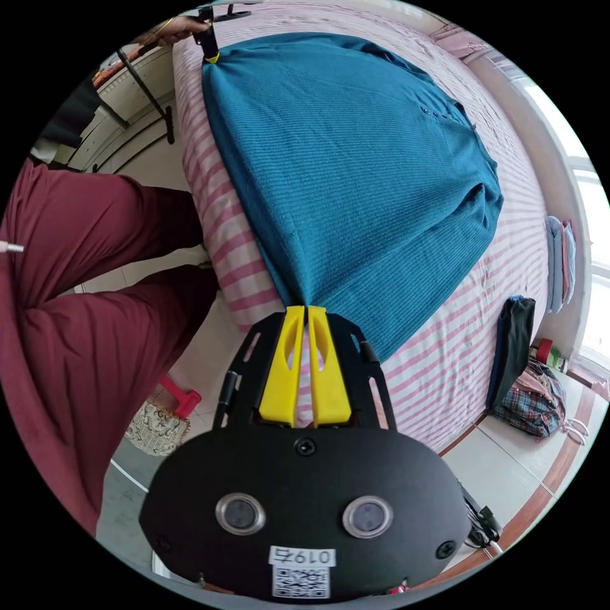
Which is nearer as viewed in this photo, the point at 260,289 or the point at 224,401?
the point at 224,401

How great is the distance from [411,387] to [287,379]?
274mm

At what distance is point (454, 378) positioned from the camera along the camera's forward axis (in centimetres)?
27.0

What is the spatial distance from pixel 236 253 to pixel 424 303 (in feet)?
0.834

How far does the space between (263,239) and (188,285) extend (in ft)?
0.840

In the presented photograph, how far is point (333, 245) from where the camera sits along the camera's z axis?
185 millimetres

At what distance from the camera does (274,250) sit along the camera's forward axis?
16.7 cm

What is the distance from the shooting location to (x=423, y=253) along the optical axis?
0.213 metres

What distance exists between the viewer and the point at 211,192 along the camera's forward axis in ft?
0.527

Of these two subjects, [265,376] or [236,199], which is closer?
[265,376]

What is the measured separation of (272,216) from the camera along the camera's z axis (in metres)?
0.153

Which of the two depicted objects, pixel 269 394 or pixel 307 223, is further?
pixel 307 223

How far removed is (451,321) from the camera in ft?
0.803

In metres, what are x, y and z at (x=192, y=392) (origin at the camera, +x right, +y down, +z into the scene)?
(-0.580, 0.415, 0.736)

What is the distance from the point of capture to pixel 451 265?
0.228 meters

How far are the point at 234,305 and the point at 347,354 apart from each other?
0.523ft

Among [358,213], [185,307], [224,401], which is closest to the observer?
[224,401]

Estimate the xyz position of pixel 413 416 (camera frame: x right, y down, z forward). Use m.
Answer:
(0.204, 0.204, 0.271)

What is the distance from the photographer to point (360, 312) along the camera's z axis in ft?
0.675

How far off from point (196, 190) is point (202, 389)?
0.910m

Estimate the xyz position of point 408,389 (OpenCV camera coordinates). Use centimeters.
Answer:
(16.7, 13.2, 25.0)

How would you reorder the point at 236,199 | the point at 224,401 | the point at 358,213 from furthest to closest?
the point at 358,213
the point at 236,199
the point at 224,401

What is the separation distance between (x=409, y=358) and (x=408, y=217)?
20.0 centimetres
